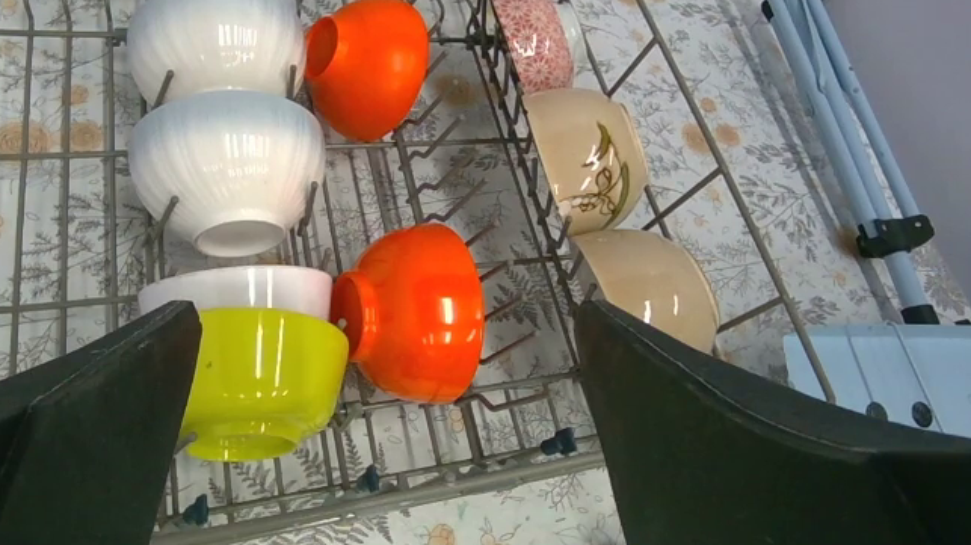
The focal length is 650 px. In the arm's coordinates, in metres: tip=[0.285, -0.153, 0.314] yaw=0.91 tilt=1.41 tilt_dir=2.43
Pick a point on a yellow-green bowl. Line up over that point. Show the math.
Yellow-green bowl: at (275, 352)
Where the gripper would land: (264, 492)
Offset right in the picture ≈ -0.012 m
Offset up in the picture ≈ 0.044 m
Picture right, in the arm's axes = (cos(yaw), sin(yaw)) = (cos(0.91), sin(0.91)) = (0.614, 0.790)
Picture up, in the arm's axes = (-sin(yaw), cos(yaw)) = (-0.790, 0.614)
Move = offset right × picture right + offset up × picture up = -0.012 × (0.614, 0.790) + 0.044 × (-0.790, 0.614) = (-0.042, 0.018) m
New position = tip + move = (0.285, -0.153) + (-0.042, 0.018) = (0.243, -0.135) m
Length of the move = √((-0.042)² + 0.018²) = 0.046 m
Lined up to begin with (within 0.02 m)? 0.046 ≥ 0.02, so no
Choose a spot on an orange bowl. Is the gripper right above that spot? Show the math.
Orange bowl: at (408, 301)
Where the gripper would land: (264, 492)
Offset right in the picture ≈ 0.058 m
Offset up in the picture ≈ 0.085 m
Picture right, in the arm's axes = (cos(yaw), sin(yaw)) = (cos(0.91), sin(0.91)) = (0.614, 0.790)
Picture up, in the arm's axes = (-sin(yaw), cos(yaw)) = (-0.790, 0.614)
Move = offset right × picture right + offset up × picture up = 0.058 × (0.614, 0.790) + 0.085 × (-0.790, 0.614) = (-0.032, 0.098) m
New position = tip + move = (0.285, -0.153) + (-0.032, 0.098) = (0.253, -0.055) m
Length of the move = √((-0.032)² + 0.098²) = 0.103 m
Lined up (within 0.02 m)? 0.103 ≥ 0.02, so no
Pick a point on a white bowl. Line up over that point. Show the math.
White bowl: at (225, 145)
Where the gripper would land: (264, 492)
Offset right in the picture ≈ -0.050 m
Offset up in the picture ≈ 0.154 m
Picture right, in the arm's axes = (cos(yaw), sin(yaw)) = (cos(0.91), sin(0.91)) = (0.614, 0.790)
Picture up, in the arm's axes = (-sin(yaw), cos(yaw)) = (-0.790, 0.614)
Move = offset right × picture right + offset up × picture up = -0.050 × (0.614, 0.790) + 0.154 × (-0.790, 0.614) = (-0.152, 0.055) m
New position = tip + move = (0.285, -0.153) + (-0.152, 0.055) = (0.133, -0.098) m
Length of the move = √((-0.152)² + 0.055²) = 0.162 m
Lined up to begin with (within 0.02 m)? 0.162 ≥ 0.02, so no
